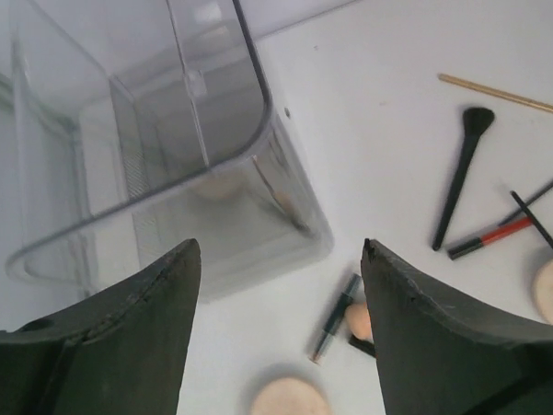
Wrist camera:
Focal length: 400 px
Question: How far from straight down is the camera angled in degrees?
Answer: 21 deg

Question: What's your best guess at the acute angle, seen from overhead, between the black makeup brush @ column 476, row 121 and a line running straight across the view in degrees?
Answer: 71 deg

